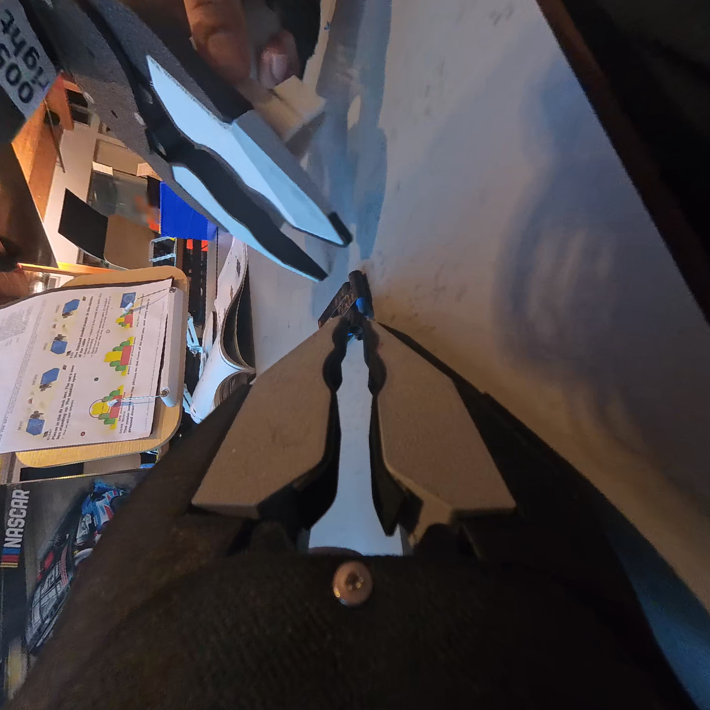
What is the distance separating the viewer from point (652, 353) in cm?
6.7

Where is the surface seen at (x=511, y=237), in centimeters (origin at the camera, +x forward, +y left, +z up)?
(9.6, -4.6, 3.4)

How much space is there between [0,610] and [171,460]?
1.978 ft

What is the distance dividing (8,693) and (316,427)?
0.648 m

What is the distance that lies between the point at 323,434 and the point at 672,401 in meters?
0.072

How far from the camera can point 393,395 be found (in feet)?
0.300

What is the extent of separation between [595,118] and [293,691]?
4.86 inches

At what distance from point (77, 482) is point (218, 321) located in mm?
307

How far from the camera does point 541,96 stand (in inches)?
3.57

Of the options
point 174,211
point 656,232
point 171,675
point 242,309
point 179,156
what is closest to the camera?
point 171,675

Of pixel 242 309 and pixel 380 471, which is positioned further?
pixel 242 309

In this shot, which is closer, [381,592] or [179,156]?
[381,592]

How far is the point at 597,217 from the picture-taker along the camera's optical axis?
0.077 metres

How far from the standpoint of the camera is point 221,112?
12.7 cm

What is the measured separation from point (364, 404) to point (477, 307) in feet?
0.245

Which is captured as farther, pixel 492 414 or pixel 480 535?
pixel 492 414

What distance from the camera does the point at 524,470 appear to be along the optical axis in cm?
7.1

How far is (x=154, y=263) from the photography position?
1982 mm

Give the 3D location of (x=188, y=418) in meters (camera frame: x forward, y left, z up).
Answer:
(0.800, 0.406, -0.157)

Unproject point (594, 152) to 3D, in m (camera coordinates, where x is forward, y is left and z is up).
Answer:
(0.078, -0.057, 0.048)

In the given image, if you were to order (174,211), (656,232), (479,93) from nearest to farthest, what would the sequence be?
(656,232), (479,93), (174,211)

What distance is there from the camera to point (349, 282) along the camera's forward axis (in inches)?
6.54

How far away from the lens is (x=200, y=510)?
0.064 metres
